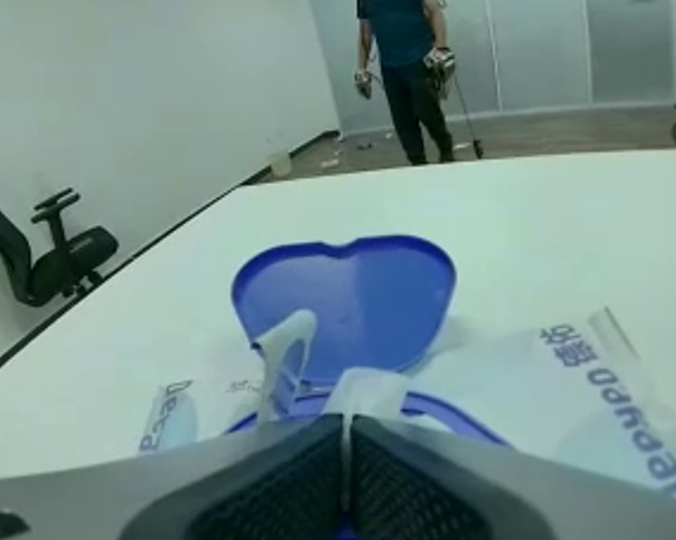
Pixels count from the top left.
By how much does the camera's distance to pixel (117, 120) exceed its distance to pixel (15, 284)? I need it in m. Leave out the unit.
0.84
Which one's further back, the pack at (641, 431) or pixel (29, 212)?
pixel (29, 212)
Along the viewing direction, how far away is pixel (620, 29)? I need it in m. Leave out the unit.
2.79
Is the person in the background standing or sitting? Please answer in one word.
Standing
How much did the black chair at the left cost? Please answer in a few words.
The photo cannot show that.
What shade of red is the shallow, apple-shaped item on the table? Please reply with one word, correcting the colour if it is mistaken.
Blue
